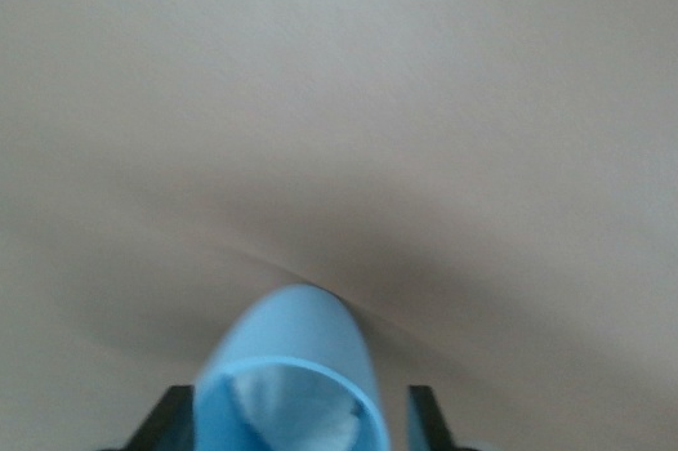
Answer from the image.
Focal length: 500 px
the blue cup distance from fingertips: 4 cm
